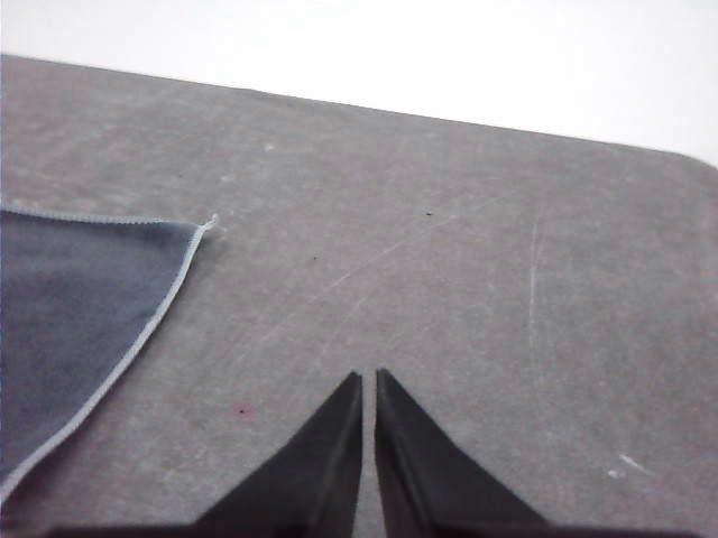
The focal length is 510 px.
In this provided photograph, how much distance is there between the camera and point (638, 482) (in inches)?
9.56

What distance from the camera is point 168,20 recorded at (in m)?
0.661

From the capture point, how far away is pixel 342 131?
0.604 m

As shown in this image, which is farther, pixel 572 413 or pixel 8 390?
pixel 572 413

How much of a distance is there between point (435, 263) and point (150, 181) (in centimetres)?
25.7

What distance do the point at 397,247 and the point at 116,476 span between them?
0.813 ft

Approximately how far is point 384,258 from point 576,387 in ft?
0.525

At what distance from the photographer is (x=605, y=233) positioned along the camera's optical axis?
1.505 feet

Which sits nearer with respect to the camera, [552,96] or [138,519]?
[138,519]

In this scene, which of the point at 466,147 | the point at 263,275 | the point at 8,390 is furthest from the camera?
the point at 466,147

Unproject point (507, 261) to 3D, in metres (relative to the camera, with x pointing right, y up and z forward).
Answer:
(0.109, 0.005, 0.400)

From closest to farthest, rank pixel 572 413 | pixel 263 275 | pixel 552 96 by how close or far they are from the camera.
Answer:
1. pixel 572 413
2. pixel 263 275
3. pixel 552 96

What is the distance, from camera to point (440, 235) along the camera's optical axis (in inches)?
16.65

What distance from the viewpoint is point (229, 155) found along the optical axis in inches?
19.96

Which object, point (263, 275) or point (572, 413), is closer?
point (572, 413)

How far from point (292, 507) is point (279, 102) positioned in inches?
25.76

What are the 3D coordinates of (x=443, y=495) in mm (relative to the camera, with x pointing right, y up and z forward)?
(11, -33, 73)

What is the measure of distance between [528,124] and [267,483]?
694 millimetres

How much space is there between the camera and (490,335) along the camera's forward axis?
32.2 centimetres

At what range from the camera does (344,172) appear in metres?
0.509

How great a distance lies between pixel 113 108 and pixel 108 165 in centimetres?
16.0

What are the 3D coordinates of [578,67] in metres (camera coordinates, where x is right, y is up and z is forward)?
(0.265, 0.253, 0.645)

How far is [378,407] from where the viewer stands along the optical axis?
10.6 cm
